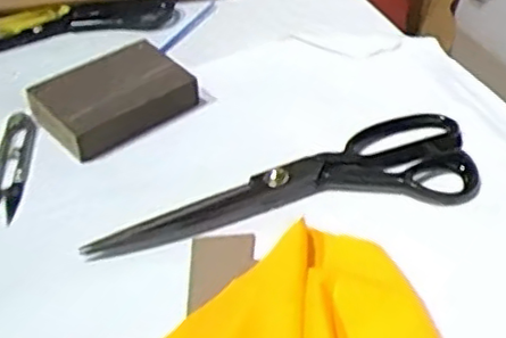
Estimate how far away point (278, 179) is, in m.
0.449
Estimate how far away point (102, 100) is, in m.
0.502
